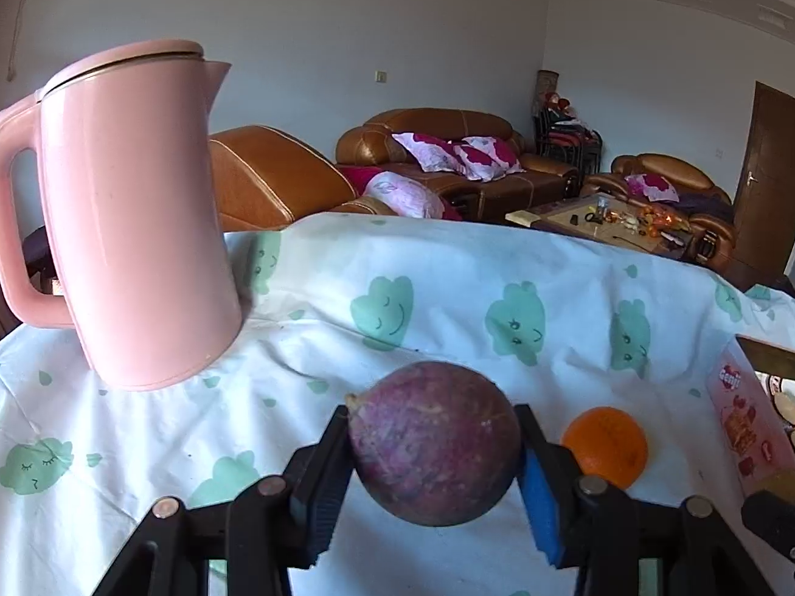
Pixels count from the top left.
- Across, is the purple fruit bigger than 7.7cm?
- no
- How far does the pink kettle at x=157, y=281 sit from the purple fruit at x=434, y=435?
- 20.1cm
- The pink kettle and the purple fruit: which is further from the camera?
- the pink kettle
